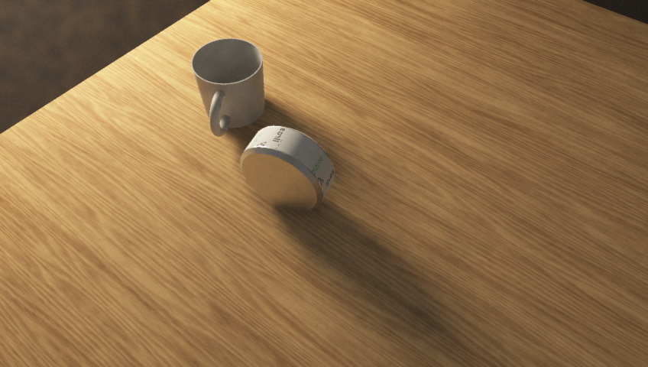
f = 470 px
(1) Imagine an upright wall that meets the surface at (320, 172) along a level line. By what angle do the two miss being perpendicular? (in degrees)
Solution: 58
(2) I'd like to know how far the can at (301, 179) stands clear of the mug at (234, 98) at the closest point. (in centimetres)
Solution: 4.6
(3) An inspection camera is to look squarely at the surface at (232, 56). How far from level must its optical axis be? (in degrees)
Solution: 2
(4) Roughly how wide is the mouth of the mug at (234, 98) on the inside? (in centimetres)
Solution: 7.1
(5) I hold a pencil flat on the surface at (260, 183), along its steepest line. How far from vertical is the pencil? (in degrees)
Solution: 0
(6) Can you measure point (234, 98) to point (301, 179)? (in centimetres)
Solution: 13.7
